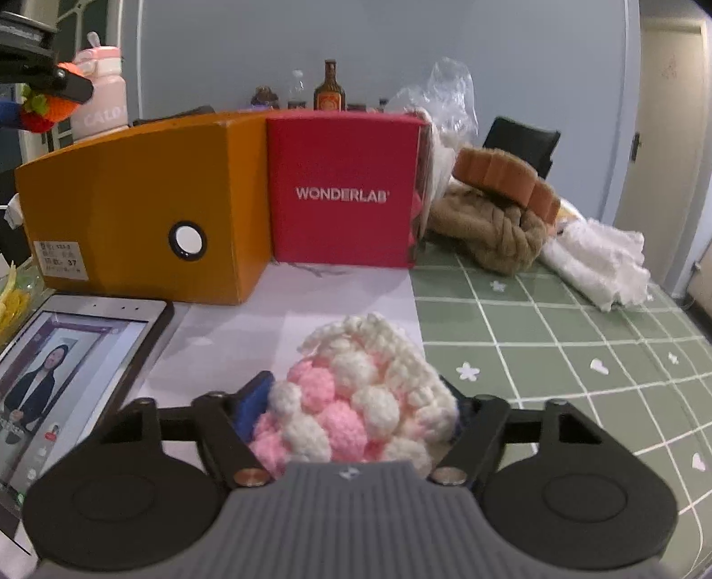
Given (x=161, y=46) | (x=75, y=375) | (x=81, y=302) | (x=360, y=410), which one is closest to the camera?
(x=360, y=410)

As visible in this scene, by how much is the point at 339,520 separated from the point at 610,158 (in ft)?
5.63

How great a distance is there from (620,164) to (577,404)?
161.0cm

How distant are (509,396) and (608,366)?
3.62 inches

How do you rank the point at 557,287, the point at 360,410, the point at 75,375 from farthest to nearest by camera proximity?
the point at 557,287 > the point at 75,375 > the point at 360,410

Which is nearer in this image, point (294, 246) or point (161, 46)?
point (294, 246)

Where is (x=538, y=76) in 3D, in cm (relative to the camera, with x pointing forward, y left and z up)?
(96.8, -70.4, 82.9)

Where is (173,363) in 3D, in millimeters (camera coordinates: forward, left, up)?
(171, 105, -42)

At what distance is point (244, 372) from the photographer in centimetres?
17.0

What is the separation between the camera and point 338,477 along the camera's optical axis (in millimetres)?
53

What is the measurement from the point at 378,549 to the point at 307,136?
233 millimetres

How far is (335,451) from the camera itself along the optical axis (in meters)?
0.09

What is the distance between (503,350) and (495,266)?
8.9 centimetres

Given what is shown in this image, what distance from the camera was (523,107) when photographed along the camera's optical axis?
3.430 ft

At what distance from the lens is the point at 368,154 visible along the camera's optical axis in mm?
224

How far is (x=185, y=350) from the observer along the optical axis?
0.18 meters

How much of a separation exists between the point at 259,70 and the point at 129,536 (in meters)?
1.29

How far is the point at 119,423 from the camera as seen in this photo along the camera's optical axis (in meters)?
0.07

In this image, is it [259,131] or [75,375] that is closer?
[75,375]

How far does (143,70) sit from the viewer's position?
3.006 ft

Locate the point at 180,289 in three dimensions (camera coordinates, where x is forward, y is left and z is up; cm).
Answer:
(20.4, 11.7, 0.1)

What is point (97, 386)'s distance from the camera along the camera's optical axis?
0.14 m
